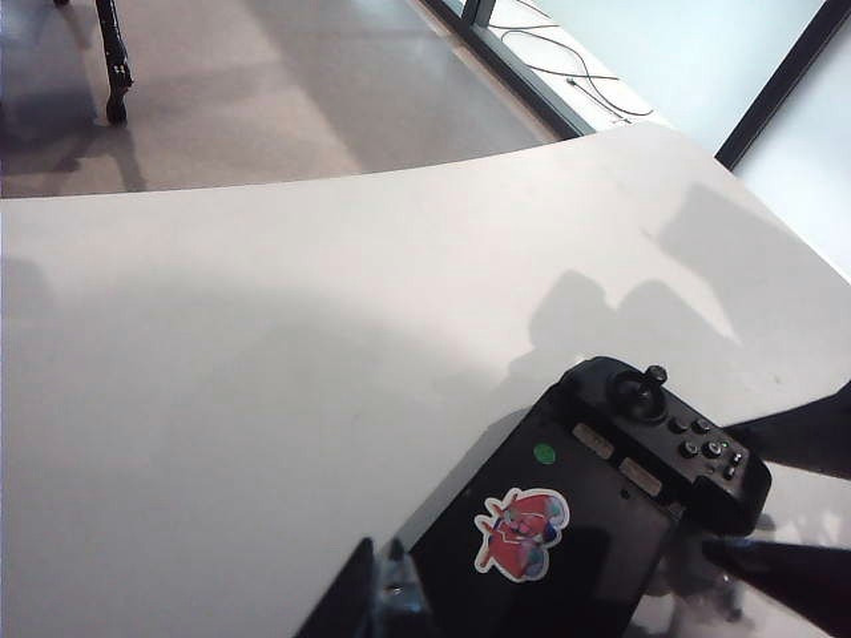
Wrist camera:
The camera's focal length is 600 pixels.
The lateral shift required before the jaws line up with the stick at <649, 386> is 12 cm to the right.
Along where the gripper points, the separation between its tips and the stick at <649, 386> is 19 cm.
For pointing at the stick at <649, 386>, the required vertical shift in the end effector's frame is down.
